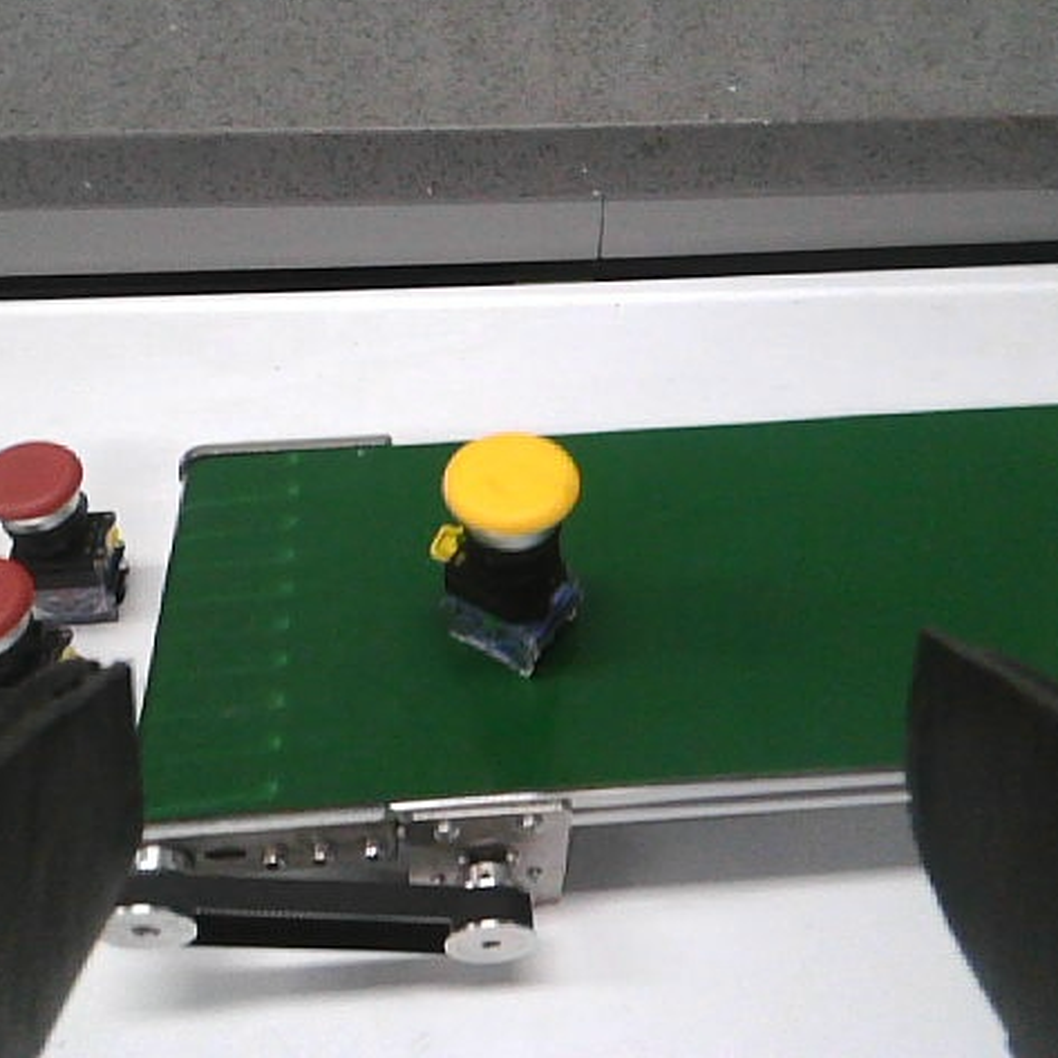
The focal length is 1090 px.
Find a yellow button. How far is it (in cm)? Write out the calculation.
Location: (511, 486)
Opposite edges: (444, 485), (578, 485)
Size in pixels = 578 - 444 = 134 px
Real size ≈ 3.8 cm
Depth = focal length * real size / size in pixels = 1090 * 3.8 / 134 = 30.9 cm
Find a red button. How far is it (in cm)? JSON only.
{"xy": [23, 482], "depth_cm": 39.4}
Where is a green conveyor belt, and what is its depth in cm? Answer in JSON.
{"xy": [766, 567], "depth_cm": 37.6}
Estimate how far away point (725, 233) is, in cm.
58.6
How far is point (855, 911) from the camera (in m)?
0.366
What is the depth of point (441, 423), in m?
0.521
